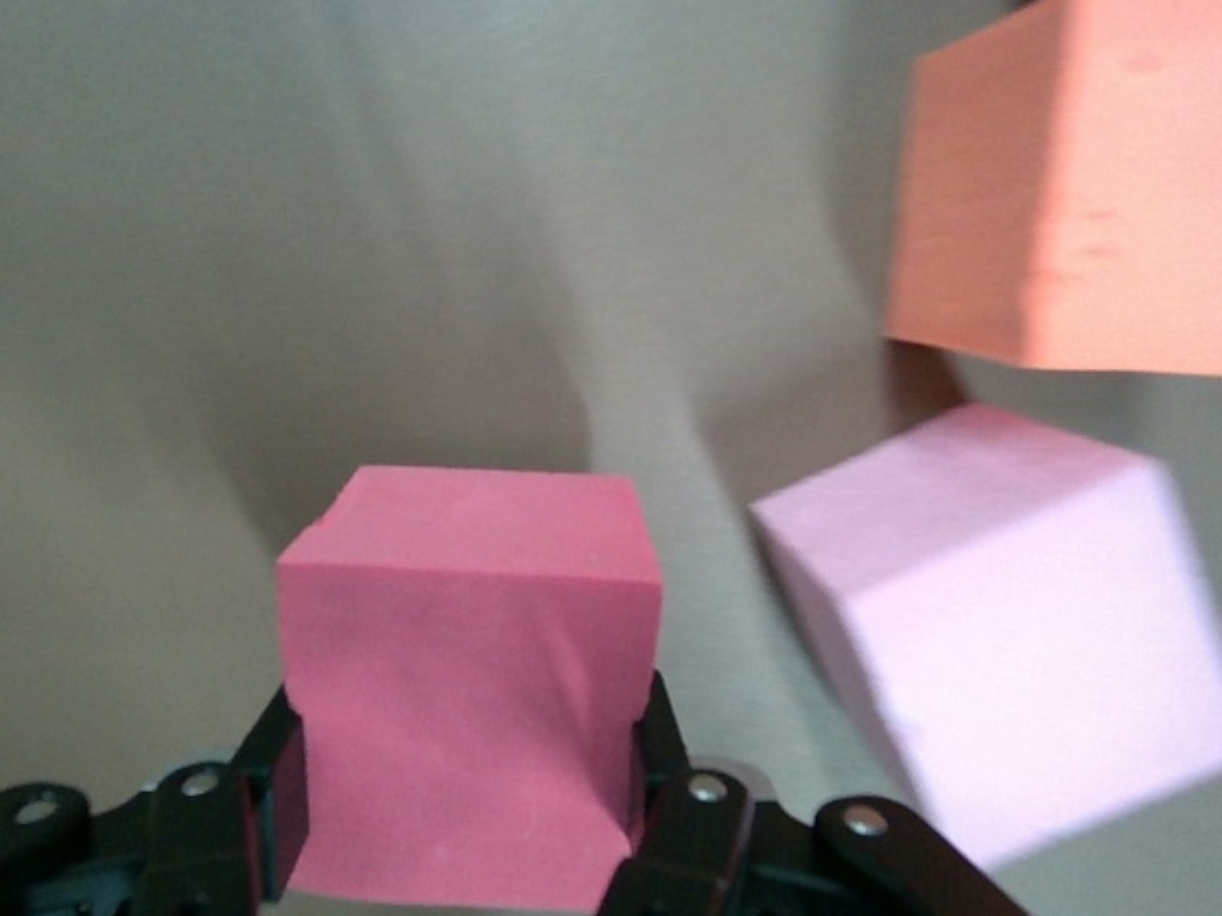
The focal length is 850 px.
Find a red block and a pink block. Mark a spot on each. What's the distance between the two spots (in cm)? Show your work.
Red block: at (471, 650), depth: about 13.3 cm
Pink block: at (1004, 628), depth: about 15.1 cm
Difference across the image: about 9.4 cm
Depth difference = 15.1 - 13.3 = 1.8 cm
Distance = sqrt(difference across the image^2 + depth difference^2) = sqrt(9.4^2 + 1.8^2) = 9.6 cm
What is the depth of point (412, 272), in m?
0.196
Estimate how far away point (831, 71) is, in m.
0.190
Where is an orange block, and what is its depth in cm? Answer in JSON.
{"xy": [1070, 169], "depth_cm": 13.7}
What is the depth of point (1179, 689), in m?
0.153
